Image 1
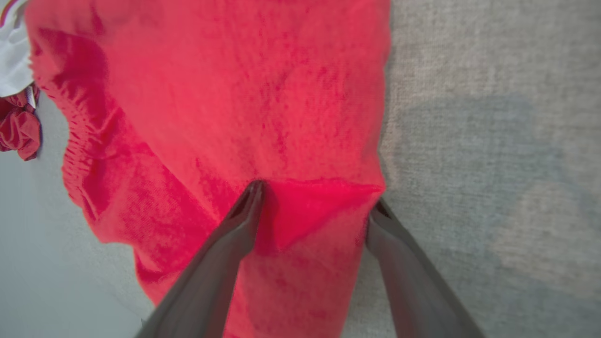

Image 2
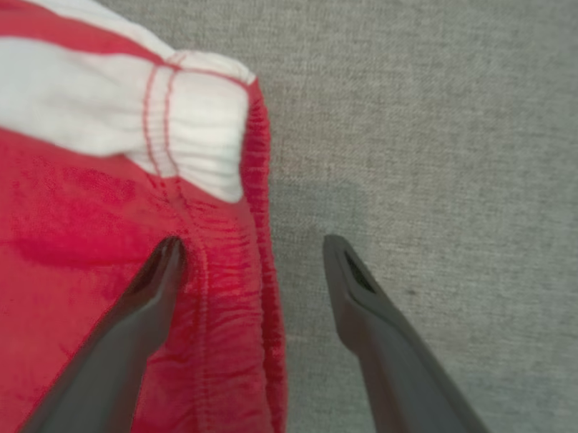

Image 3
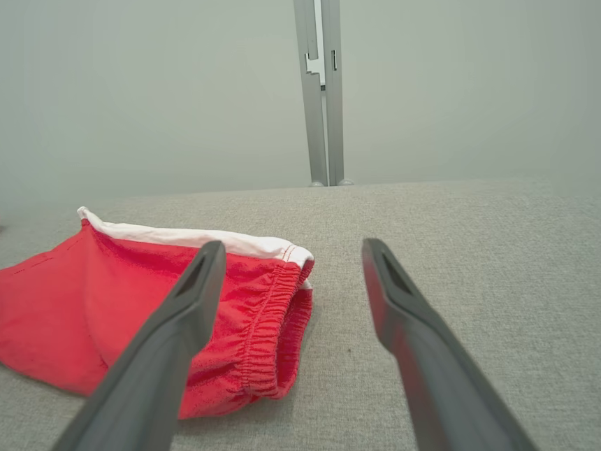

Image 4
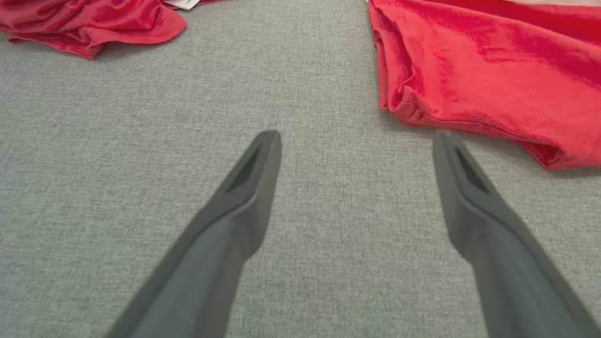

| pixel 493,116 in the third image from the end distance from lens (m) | 0.118 |
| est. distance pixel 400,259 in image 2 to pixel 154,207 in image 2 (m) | 0.080 |
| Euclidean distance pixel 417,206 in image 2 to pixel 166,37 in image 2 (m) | 0.097 |
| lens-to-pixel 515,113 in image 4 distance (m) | 0.187 |
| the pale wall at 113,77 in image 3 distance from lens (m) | 0.698 |
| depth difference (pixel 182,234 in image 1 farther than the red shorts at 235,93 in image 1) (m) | 0.025 |
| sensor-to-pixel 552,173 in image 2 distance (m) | 0.120 |
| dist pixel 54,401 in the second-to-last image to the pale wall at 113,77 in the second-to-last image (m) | 0.687 |
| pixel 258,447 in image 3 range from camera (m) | 0.190 |
